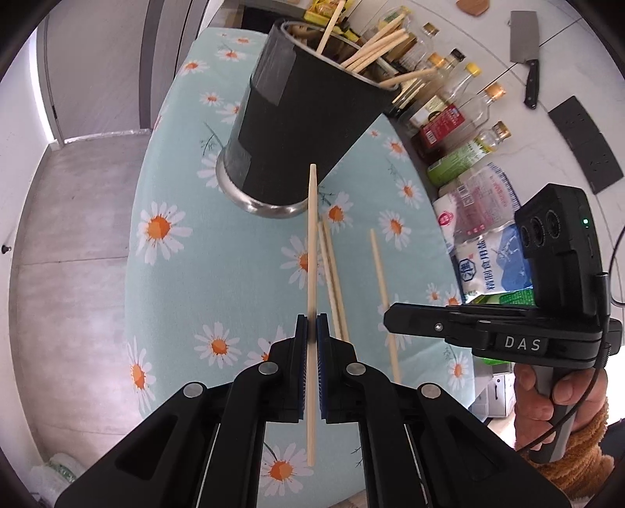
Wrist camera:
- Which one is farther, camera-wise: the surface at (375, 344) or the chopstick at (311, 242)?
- the surface at (375, 344)
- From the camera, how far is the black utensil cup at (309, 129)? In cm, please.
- roughly 14.7 cm
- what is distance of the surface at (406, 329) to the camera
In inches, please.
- roughly 5.9 in
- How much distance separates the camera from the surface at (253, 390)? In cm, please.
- roughly 6.8 cm
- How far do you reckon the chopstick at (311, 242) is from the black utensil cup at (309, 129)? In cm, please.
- roughly 8.0 cm
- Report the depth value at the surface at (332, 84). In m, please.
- roughly 0.113 m
